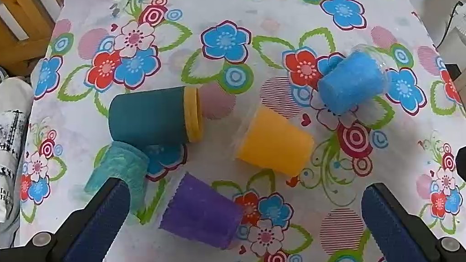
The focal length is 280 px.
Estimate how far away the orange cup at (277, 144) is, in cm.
30.2
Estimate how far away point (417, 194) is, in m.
0.313
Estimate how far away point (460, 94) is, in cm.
122.7
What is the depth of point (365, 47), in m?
0.421
